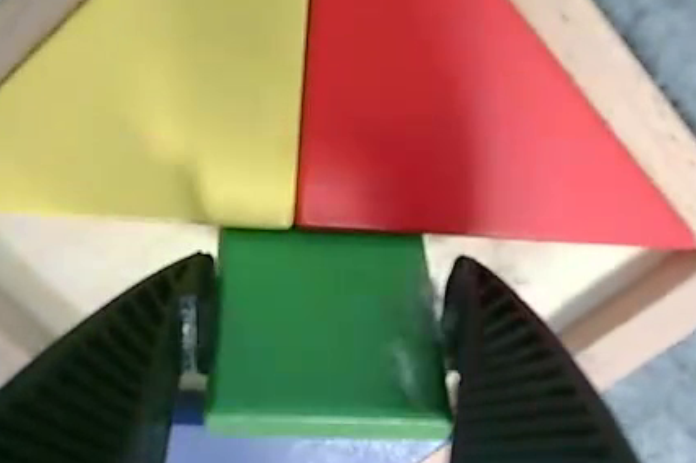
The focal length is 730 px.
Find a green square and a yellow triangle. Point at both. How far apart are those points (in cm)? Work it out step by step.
Green square: pixel (326, 349), depth ≈ 10.7 cm
Yellow triangle: pixel (157, 106), depth ≈ 11.8 cm
Offset across the image ≈ 4.5 cm
Depth offset = 11.8 - 10.7 = 1.1 cm
Total distance = √(offset across the image² + depth offset²) = √(4.5² + 1.1²) = 4.6 cm
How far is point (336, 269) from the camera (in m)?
0.118
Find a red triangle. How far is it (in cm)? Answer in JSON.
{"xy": [447, 123], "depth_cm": 11.8}
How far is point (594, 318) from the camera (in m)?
0.133
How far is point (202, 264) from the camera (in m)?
0.115
